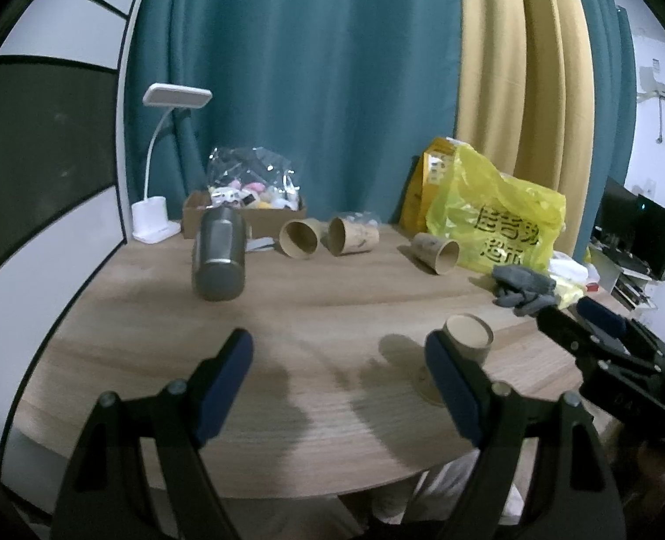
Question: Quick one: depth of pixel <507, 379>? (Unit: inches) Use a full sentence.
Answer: From the viewpoint of this photo, pixel <507, 379> is 10.5 inches away.

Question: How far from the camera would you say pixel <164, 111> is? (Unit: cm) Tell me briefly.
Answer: The distance between the lens and pixel <164, 111> is 40.0 centimetres.

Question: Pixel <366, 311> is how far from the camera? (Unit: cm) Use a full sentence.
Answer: From the viewpoint of this photo, pixel <366, 311> is 37.1 centimetres away.

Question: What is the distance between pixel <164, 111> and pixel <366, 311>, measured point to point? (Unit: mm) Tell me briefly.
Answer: The distance separating pixel <164, 111> and pixel <366, 311> is roughly 551 millimetres.

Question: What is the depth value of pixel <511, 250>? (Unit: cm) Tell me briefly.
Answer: Pixel <511, 250> is at a depth of 47.8 centimetres.

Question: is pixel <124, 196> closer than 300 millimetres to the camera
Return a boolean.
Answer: False

